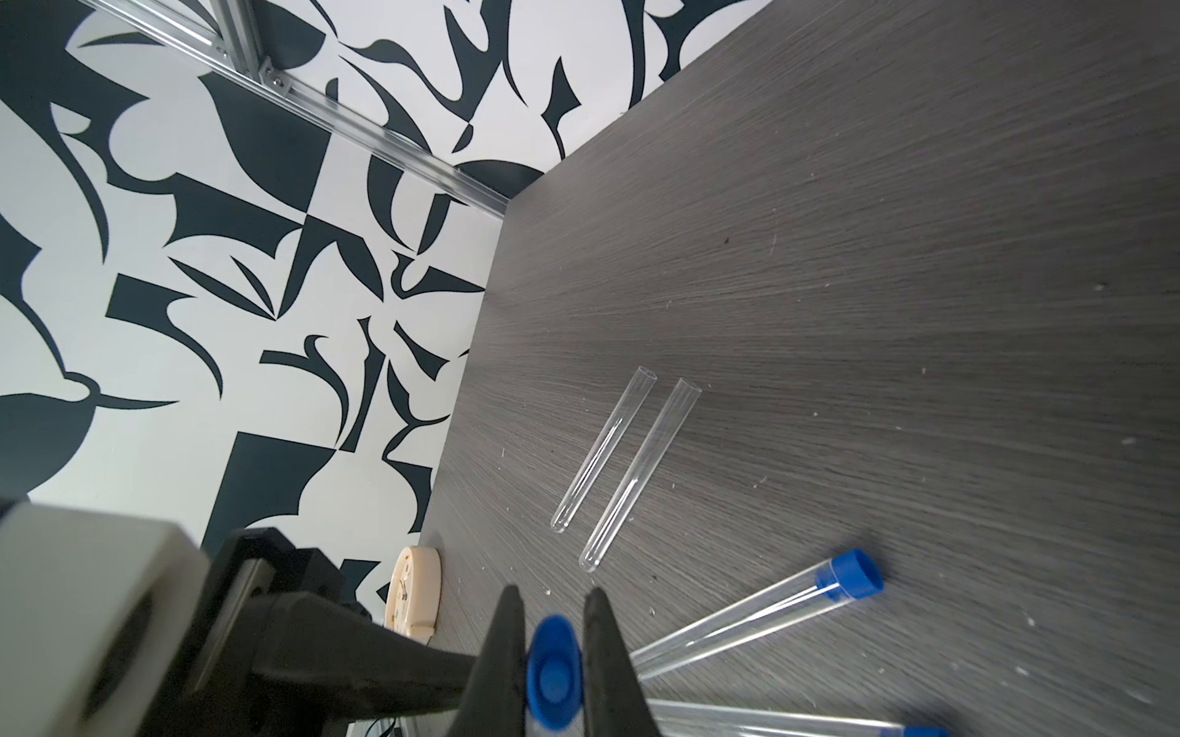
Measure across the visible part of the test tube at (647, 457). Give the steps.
True size: about 15.2 cm
Endpoints: (582, 569), (691, 383)
Apparent size = sqrt((691 - 582)^2 + (569 - 383)^2) = 216 px
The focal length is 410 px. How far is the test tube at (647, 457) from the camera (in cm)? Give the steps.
Distance from the camera = focal length * true size / apparent size = 410 * 15.2 / 216 = 28.9 cm
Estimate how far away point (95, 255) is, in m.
0.50
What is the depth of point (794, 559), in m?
0.19
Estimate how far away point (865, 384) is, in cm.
18.5
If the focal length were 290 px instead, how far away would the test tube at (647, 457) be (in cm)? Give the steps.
Distance from the camera = focal length * true size / apparent size = 290 * 15.2 / 216 = 20.4 cm
